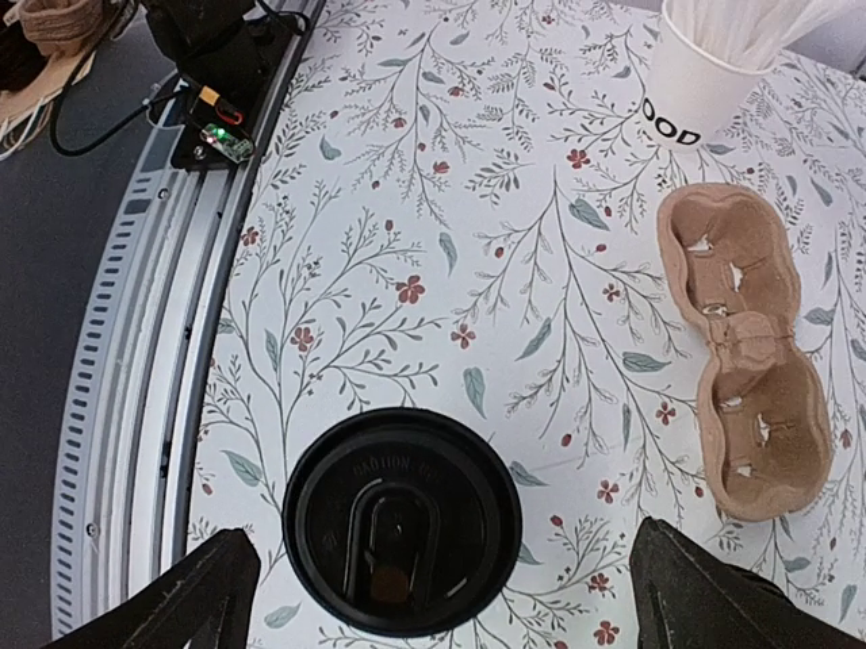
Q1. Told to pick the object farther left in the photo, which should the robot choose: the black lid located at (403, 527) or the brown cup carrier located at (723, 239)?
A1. The black lid

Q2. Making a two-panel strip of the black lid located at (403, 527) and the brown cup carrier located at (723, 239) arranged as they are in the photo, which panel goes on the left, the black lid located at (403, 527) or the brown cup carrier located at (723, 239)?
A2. The black lid

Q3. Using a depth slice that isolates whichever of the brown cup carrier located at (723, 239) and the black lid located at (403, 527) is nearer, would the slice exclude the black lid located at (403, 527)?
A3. No

